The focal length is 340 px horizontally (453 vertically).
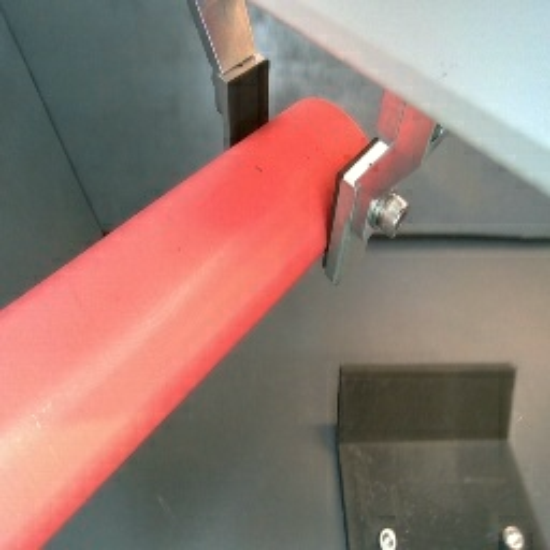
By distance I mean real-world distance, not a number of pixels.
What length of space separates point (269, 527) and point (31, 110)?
1.051ft

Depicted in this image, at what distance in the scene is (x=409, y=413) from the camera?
226 millimetres

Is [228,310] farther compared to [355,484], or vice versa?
[355,484]

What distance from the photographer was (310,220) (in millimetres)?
132

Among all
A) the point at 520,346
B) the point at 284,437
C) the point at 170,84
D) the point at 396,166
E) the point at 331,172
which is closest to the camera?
the point at 396,166

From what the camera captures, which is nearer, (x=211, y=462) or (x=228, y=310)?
(x=228, y=310)

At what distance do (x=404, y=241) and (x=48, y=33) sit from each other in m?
0.363

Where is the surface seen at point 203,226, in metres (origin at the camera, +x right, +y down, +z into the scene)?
(-0.023, -0.013, 0.116)

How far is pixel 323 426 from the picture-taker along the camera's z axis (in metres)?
0.240

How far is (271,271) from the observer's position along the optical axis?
12.3 centimetres

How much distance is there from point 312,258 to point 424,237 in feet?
0.767

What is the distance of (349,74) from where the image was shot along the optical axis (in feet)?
1.016

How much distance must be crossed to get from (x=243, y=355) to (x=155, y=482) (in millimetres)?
91

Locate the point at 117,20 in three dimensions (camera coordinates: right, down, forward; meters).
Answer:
(-0.138, -0.175, 0.302)

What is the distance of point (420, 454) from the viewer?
22.4 cm

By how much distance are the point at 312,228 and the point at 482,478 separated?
187mm

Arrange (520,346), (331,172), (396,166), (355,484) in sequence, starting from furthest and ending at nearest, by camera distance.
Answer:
(520,346)
(355,484)
(331,172)
(396,166)

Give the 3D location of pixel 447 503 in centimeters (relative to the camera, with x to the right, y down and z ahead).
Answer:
(11.3, 10.7, 21.0)

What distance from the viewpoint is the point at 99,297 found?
3.98 inches

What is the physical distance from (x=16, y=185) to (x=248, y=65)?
22.5 centimetres

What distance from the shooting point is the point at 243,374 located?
258 millimetres

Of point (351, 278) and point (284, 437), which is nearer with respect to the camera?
point (284, 437)

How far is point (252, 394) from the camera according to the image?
9.89 inches
